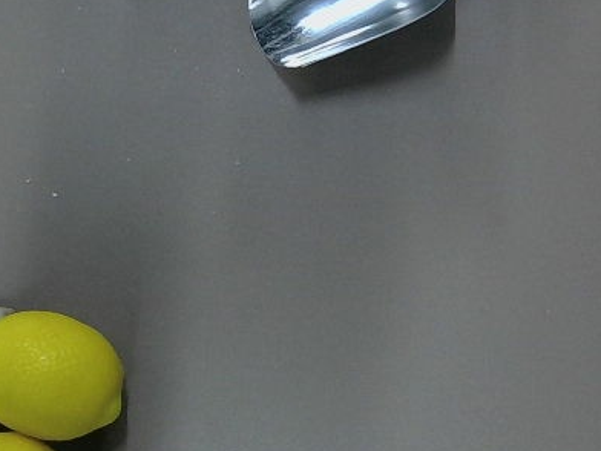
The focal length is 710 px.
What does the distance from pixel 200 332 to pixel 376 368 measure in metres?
0.113

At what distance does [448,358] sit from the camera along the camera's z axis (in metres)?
0.447

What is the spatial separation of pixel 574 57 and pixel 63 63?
34.1cm

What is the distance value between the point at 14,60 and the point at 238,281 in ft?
0.685

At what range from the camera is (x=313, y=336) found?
448mm

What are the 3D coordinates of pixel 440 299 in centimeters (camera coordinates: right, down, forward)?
(8.9, 4.7, 45.1)

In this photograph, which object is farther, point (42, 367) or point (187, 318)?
point (187, 318)

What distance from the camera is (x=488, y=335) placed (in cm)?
44.9

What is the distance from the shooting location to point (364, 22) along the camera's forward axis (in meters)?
0.450

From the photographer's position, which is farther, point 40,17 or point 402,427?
point 40,17

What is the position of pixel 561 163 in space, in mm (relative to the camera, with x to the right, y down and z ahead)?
(172, -41, 462)

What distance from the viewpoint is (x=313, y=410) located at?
443mm

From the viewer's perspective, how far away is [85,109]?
1.525 feet

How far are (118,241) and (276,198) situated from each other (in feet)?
0.342

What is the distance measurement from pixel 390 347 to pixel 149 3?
27.7cm

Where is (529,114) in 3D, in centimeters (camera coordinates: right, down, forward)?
(15.2, -7.4, 46.6)

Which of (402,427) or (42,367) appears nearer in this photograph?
(42,367)

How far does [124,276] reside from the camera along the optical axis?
452 millimetres

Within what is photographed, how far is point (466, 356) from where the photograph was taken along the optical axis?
44.7 centimetres

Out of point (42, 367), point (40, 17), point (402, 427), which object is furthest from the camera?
point (40, 17)

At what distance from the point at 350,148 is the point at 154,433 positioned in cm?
21.7

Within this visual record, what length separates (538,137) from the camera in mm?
464

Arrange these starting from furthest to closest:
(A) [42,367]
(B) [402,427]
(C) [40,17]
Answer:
(C) [40,17] → (B) [402,427] → (A) [42,367]
